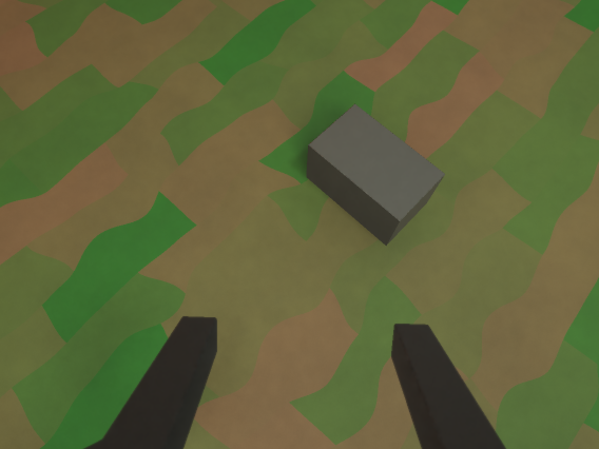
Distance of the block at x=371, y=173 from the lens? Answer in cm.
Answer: About 36.2 centimeters from the camera.
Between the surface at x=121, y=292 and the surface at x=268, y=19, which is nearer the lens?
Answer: I'd say the surface at x=121, y=292.
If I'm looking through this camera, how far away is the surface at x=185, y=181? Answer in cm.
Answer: The depth is 42.0 centimeters.
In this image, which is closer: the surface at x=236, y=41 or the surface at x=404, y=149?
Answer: That's the surface at x=404, y=149.
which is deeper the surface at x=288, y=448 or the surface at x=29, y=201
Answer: Probably the surface at x=29, y=201.
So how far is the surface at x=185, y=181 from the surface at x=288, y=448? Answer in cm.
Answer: Close to 24.0 centimeters.
